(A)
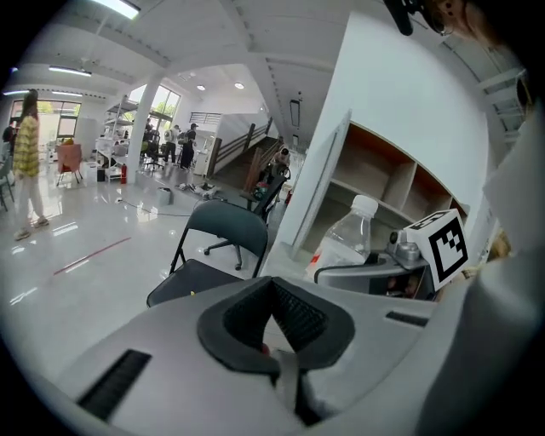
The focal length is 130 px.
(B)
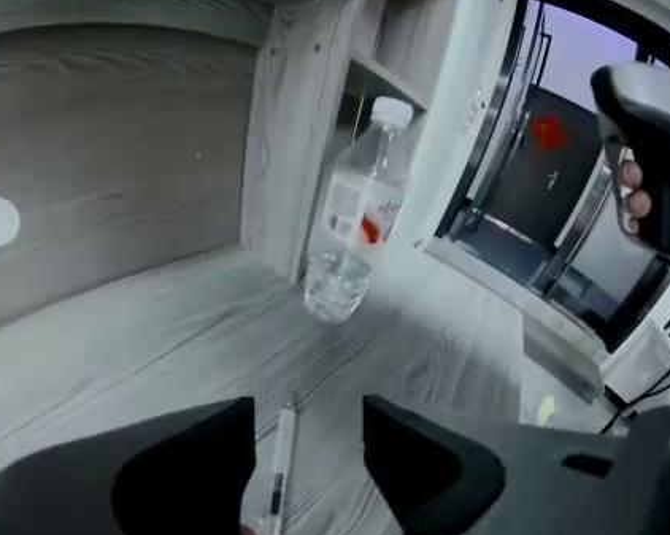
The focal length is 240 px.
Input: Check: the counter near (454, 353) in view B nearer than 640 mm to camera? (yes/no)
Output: yes
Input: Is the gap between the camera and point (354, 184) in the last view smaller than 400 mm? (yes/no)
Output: yes
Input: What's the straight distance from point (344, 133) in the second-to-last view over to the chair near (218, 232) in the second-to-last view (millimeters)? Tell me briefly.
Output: About 680 mm.
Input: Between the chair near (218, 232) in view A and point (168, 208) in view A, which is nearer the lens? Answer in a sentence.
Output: I'd say the chair near (218, 232) in view A.
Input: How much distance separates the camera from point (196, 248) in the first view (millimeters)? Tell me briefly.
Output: About 1320 mm from the camera.
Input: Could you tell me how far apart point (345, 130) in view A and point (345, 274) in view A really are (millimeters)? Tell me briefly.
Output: Approximately 437 mm.
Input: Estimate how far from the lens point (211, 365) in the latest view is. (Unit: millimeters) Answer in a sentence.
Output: Point (211, 365) in the latest view sits about 188 mm away.
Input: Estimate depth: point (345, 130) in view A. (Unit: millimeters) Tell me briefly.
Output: Depth: 335 mm.
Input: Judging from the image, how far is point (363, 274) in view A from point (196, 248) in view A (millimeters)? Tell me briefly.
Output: Somewhere around 1560 mm.
